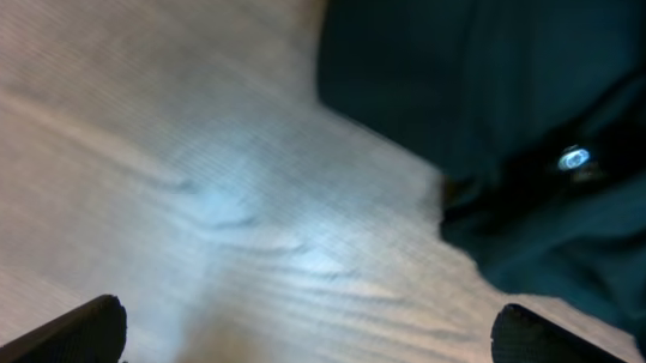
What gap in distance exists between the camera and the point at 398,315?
0.737ft

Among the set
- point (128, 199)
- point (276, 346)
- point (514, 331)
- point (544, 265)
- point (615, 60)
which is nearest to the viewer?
point (514, 331)

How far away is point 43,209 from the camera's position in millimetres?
214

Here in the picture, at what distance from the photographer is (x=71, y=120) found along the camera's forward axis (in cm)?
18.9

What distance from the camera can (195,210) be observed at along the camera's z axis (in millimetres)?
206

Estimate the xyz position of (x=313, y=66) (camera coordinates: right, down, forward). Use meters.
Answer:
(-0.004, -0.050, 0.167)

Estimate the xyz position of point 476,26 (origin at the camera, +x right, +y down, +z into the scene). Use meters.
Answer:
(0.059, -0.060, 0.152)

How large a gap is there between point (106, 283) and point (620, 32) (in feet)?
0.938

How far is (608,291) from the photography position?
18.9 cm

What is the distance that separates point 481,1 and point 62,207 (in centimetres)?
23.1

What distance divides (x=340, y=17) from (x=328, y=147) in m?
0.057

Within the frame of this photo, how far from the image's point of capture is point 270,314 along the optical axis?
23.4cm

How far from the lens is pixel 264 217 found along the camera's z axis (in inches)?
8.02

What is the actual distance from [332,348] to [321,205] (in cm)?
10.1

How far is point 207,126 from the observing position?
18.4cm

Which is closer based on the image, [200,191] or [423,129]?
[423,129]

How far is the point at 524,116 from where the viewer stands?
0.165 metres

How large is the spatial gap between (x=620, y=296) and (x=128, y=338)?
0.285 m

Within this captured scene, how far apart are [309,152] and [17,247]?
19.3 centimetres

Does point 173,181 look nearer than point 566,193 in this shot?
No

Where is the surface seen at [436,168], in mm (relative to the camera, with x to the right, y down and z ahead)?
(53, -6, 183)

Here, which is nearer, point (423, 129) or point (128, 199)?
point (423, 129)

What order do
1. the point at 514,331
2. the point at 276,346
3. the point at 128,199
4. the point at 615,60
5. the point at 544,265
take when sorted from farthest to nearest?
1. the point at 276,346
2. the point at 128,199
3. the point at 544,265
4. the point at 615,60
5. the point at 514,331
